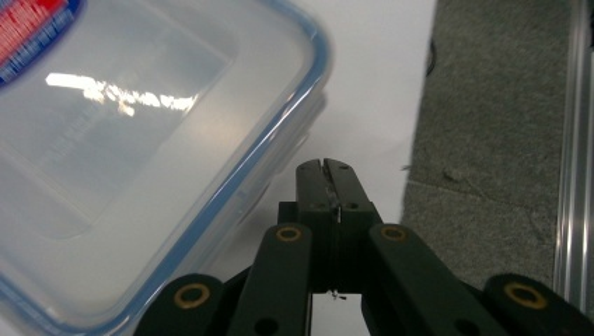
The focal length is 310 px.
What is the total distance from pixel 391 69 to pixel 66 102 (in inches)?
7.50

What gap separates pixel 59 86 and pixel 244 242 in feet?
0.45

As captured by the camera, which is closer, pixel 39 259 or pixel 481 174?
pixel 39 259

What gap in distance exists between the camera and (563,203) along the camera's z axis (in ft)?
2.76

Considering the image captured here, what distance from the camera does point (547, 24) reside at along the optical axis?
0.95m

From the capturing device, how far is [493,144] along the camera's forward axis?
874 mm

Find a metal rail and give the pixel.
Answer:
(575, 153)

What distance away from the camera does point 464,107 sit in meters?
0.89

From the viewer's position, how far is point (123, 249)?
15.4 cm

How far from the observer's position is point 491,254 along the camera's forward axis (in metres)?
0.81

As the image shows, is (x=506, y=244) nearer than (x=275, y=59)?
No

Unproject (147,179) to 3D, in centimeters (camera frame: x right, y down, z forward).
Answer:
(-8.1, 0.7, 16.4)

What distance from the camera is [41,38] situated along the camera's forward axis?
0.574ft

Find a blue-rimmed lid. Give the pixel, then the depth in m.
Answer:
(140, 132), 0.170 m

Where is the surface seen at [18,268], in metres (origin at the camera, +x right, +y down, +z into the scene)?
(-0.138, 0.050, 0.150)

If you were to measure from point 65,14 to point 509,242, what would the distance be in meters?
1.00

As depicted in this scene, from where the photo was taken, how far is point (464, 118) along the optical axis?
2.903 ft

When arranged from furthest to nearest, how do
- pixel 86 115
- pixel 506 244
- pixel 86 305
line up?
pixel 506 244
pixel 86 115
pixel 86 305

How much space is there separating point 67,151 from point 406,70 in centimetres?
20.1
